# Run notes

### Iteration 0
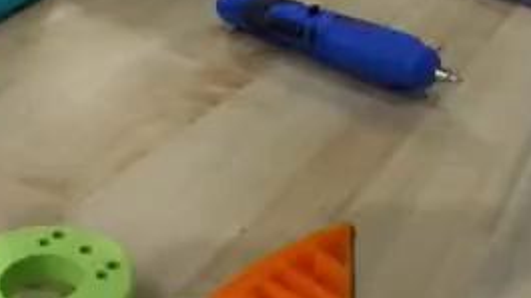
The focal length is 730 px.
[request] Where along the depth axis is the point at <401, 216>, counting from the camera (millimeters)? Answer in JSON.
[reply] {"answer_mm": 465}

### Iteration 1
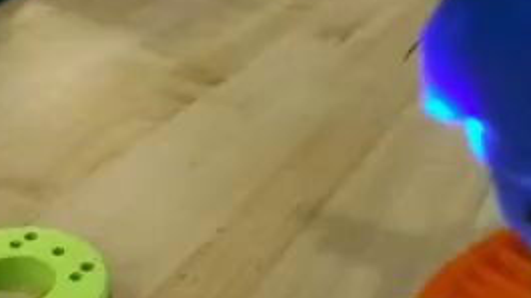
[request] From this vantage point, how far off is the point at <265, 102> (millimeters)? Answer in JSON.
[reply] {"answer_mm": 576}
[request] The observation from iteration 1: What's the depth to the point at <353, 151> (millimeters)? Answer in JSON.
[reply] {"answer_mm": 528}
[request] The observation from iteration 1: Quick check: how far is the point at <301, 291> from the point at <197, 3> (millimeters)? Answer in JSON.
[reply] {"answer_mm": 397}
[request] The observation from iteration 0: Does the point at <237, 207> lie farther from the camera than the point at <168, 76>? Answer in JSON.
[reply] {"answer": false}
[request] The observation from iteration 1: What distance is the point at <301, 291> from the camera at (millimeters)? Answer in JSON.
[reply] {"answer_mm": 399}
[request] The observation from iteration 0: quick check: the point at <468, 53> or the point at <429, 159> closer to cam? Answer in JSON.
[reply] {"answer": "point at <429, 159>"}
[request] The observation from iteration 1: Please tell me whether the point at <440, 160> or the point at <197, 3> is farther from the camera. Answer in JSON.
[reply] {"answer": "point at <197, 3>"}
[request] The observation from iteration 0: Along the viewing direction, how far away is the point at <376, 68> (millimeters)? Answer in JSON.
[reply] {"answer_mm": 595}
